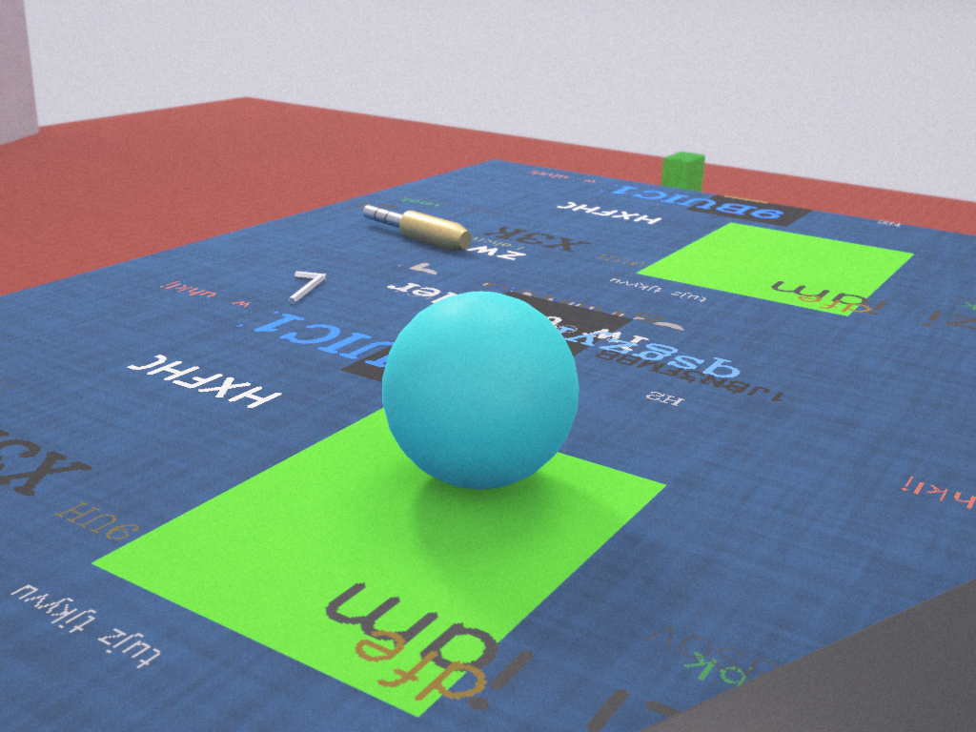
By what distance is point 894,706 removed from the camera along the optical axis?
0.640ft

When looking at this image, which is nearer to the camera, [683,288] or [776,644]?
[776,644]

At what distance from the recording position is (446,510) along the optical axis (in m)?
0.272

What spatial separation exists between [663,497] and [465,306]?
7.2 cm

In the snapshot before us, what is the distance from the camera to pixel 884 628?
0.217 meters

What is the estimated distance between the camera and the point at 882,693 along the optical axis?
0.651ft

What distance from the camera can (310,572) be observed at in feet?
0.801

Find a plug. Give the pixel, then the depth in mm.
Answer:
(423, 228), 492 mm

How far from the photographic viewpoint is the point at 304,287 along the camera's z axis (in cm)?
42.4

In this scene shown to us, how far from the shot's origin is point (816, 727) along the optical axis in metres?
0.189

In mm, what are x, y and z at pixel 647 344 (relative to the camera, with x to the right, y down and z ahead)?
(56, -8, 386)

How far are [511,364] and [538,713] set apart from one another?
0.275ft

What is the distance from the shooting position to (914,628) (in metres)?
0.218

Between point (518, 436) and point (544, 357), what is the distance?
0.064 ft

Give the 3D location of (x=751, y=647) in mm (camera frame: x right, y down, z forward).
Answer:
(54, 57, 224)

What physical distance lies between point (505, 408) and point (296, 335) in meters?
0.147

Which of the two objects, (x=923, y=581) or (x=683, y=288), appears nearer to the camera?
(x=923, y=581)

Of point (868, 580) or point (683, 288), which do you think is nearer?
point (868, 580)
